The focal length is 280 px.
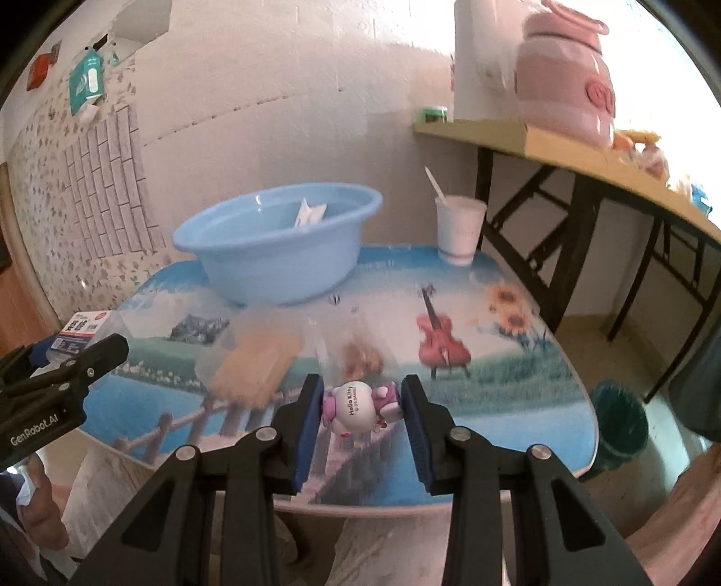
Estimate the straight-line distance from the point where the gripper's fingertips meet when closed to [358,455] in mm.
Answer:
61

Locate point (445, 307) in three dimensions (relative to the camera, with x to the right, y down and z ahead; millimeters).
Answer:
(88, -2, 281)

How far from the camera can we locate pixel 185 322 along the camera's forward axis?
10.88 inches

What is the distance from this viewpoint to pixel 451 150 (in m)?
0.63

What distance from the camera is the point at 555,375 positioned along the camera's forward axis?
192 mm

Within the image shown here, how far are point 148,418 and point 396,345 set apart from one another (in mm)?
229

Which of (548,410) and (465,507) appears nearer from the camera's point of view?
(465,507)

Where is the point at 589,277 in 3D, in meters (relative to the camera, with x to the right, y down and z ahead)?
(0.938, -0.132, 0.846)

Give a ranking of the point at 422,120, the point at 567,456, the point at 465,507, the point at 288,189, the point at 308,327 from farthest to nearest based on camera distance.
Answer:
the point at 422,120
the point at 288,189
the point at 308,327
the point at 567,456
the point at 465,507

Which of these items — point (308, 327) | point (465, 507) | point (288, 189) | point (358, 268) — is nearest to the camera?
point (465, 507)

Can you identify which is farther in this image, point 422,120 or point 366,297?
point 422,120

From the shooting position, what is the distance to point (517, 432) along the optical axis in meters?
0.16

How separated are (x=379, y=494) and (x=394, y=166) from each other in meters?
0.73

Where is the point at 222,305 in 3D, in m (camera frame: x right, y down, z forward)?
(-0.166, -0.005, 0.300)

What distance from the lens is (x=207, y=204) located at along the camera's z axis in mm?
737

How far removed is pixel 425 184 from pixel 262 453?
0.77 m

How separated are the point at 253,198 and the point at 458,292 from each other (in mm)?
330

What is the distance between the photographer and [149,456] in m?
0.14

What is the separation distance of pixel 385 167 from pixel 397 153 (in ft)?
0.16

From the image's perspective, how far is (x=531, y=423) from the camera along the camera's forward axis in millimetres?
160

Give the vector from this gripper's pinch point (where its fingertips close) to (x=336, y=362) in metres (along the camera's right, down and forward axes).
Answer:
(-0.022, 0.007, 0.095)

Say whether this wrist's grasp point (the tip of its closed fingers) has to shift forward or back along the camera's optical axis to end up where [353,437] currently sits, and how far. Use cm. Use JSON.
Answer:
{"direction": "forward", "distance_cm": 3.7}

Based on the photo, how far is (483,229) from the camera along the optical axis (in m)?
0.61

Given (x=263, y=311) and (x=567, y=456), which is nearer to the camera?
(x=567, y=456)

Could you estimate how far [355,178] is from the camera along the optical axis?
698 millimetres

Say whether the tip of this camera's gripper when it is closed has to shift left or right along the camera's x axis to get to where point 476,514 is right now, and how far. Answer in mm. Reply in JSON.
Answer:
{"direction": "right", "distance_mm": 23}

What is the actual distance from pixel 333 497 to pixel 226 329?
0.655 feet
